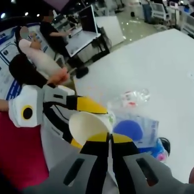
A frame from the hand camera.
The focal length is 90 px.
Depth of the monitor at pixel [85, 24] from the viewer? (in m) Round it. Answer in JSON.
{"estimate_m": 0.53}
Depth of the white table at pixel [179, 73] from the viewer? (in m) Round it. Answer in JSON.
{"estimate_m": 0.27}
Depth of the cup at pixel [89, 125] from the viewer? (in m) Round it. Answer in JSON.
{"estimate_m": 0.13}
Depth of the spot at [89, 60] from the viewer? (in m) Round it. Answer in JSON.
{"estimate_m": 1.81}
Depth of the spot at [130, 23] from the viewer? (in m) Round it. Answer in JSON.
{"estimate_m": 2.36}
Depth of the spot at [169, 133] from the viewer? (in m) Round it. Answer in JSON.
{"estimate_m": 0.21}
